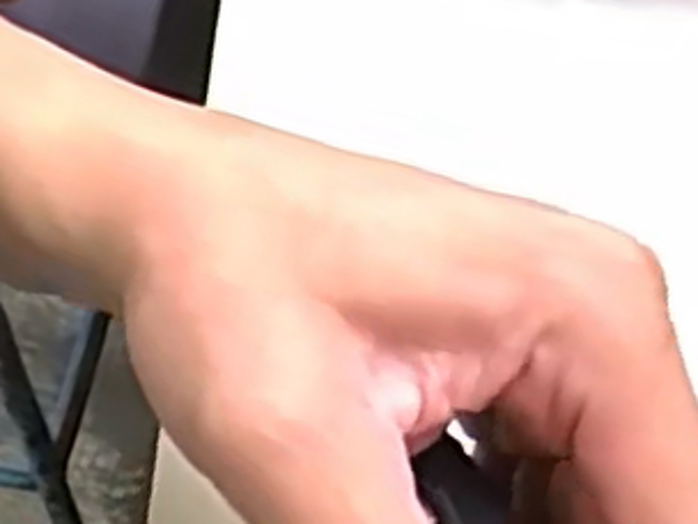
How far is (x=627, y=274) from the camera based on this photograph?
0.227 metres

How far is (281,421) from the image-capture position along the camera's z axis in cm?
21.3

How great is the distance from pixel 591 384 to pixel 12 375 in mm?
727

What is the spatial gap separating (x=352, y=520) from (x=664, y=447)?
0.166ft

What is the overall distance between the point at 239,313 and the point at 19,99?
79 millimetres

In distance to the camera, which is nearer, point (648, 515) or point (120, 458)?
point (648, 515)

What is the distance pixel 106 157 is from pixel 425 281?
0.070m

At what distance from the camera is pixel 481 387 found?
22.9 cm

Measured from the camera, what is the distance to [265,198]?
0.784 ft

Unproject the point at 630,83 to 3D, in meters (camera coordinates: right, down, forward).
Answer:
(0.102, -0.065, 0.501)

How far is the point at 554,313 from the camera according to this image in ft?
0.735

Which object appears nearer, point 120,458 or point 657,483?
point 657,483

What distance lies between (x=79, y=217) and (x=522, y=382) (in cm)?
9.0

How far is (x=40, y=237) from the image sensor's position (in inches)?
10.38

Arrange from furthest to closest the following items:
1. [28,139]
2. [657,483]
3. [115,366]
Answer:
[115,366]
[28,139]
[657,483]

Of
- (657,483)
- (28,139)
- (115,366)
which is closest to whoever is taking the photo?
(657,483)

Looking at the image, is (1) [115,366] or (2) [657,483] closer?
(2) [657,483]

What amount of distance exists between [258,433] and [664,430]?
0.064m

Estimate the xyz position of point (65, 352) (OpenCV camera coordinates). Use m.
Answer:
(-0.252, 0.081, 1.207)

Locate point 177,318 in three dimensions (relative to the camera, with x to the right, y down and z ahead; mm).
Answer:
(-29, 10, 232)

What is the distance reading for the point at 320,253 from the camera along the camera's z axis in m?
0.228

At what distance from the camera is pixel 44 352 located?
1211 millimetres

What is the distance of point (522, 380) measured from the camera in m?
0.227
